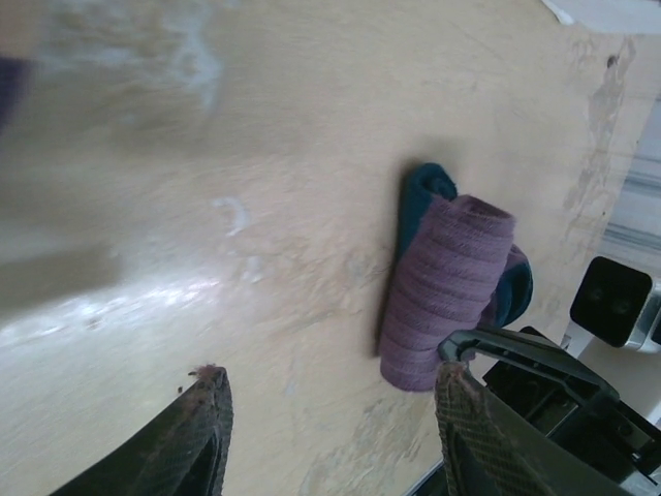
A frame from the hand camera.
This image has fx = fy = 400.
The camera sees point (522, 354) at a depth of 20 cm.
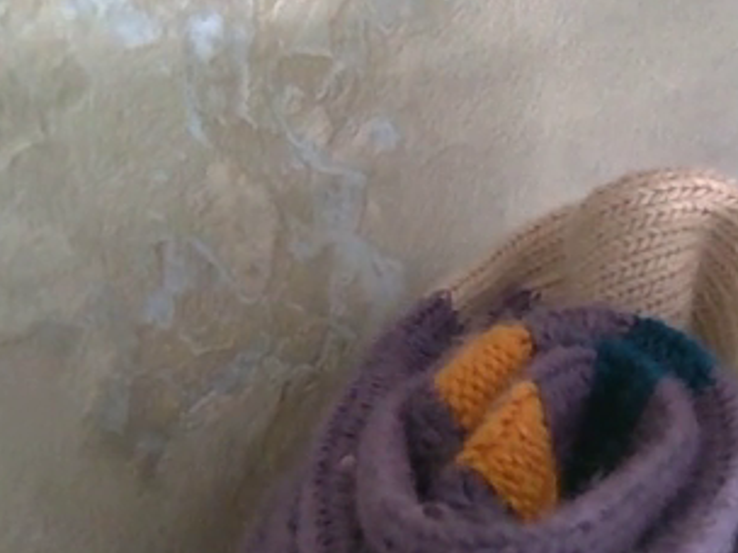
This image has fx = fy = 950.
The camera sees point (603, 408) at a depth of 8 cm.
